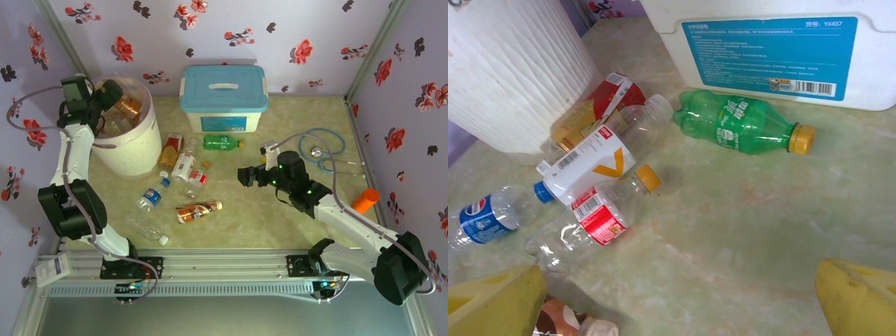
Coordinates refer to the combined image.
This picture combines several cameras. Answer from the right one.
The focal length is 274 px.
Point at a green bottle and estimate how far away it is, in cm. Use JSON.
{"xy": [739, 126], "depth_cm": 28.7}
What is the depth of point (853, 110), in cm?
31.1
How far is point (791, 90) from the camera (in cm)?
32.5
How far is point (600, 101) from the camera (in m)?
0.38
